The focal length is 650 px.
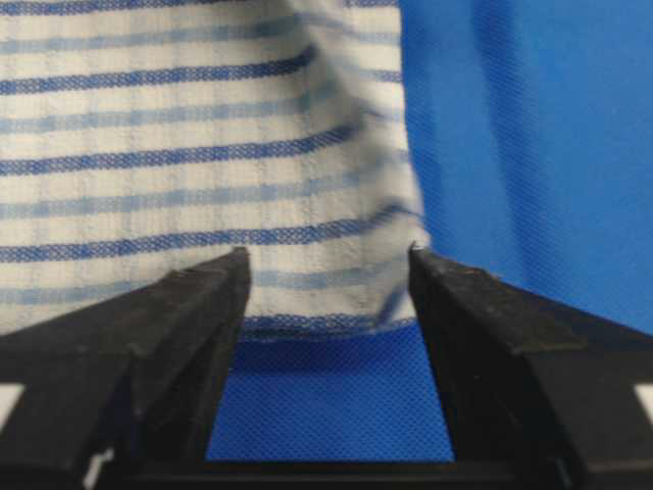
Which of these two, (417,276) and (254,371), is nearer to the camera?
(417,276)

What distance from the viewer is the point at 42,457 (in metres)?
0.086

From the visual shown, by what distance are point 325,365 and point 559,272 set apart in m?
0.074

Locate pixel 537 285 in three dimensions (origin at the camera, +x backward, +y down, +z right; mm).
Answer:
(-190, 13, 65)

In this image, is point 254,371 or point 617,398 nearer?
point 617,398

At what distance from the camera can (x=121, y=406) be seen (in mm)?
90

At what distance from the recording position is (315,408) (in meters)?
0.182

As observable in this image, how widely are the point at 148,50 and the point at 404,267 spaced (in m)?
0.107

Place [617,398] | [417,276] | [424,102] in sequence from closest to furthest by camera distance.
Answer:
1. [617,398]
2. [417,276]
3. [424,102]

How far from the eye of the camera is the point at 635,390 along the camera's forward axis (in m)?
0.087

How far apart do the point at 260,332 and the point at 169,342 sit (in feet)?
0.251

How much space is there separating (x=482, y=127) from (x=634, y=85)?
0.053 m

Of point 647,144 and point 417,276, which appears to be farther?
point 647,144

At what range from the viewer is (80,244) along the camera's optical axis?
0.615 feet

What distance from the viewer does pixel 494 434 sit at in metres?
0.122

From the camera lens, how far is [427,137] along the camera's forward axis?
0.204 meters

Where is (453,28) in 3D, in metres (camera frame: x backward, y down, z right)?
(-0.216, -0.071, 0.046)

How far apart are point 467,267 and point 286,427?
0.242 feet

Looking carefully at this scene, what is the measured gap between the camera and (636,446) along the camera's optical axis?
8.5 cm

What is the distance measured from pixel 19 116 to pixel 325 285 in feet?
0.355

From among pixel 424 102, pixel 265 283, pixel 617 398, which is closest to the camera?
pixel 617 398

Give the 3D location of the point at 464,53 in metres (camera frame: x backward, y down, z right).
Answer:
(-0.213, -0.062, 0.049)

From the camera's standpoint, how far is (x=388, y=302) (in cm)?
17.9
